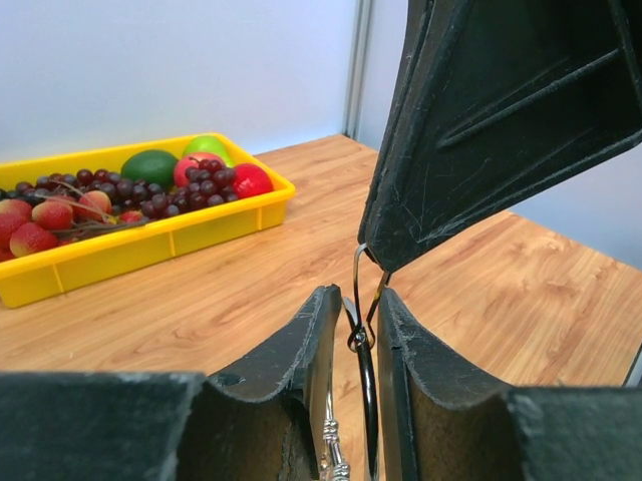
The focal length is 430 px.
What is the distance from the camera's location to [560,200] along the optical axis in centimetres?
75.2

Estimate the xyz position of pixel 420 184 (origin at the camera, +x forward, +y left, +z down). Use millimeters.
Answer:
(116, -27, -15)

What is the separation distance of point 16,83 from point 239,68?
33.3 centimetres

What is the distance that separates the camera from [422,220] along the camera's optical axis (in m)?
0.12

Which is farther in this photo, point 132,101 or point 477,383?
point 132,101

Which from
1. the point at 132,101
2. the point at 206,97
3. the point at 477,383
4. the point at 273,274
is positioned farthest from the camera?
the point at 206,97

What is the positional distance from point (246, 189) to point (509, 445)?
605mm

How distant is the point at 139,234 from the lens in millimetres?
507

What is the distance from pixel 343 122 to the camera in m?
1.04

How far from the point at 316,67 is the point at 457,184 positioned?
2.836 feet

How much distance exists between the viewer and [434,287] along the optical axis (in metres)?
0.56

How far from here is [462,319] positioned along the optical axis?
516 mm

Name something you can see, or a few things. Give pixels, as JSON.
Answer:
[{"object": "keyring", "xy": [366, 386]}]

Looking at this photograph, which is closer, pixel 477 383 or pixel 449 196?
pixel 477 383

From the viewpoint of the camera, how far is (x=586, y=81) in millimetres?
109

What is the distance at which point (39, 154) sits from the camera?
2.104 feet

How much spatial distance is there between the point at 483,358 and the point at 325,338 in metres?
0.42

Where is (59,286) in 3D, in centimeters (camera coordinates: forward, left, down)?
(48.7, 27.9, 4.9)
